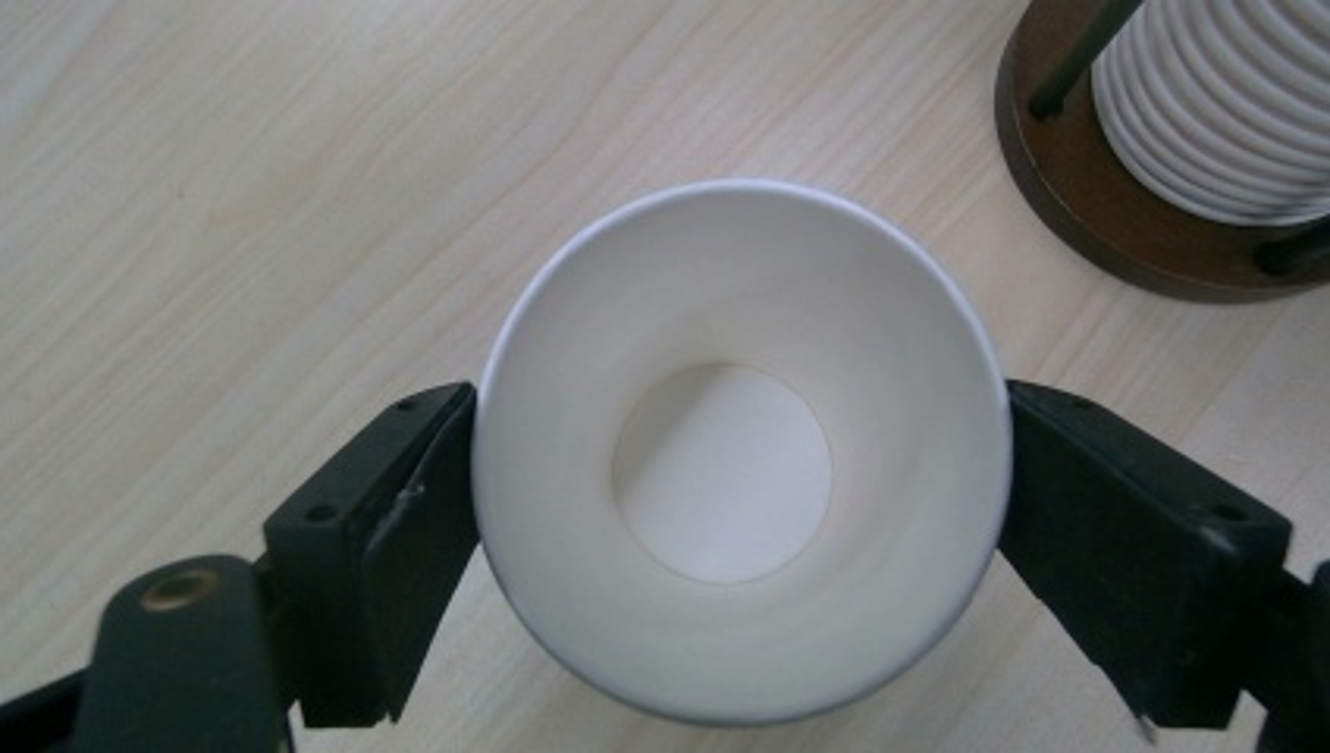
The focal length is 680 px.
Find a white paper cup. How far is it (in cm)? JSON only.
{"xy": [741, 465], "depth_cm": 12.6}
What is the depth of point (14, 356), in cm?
18.5
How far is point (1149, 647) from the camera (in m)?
0.065
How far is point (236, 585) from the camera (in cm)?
6.2
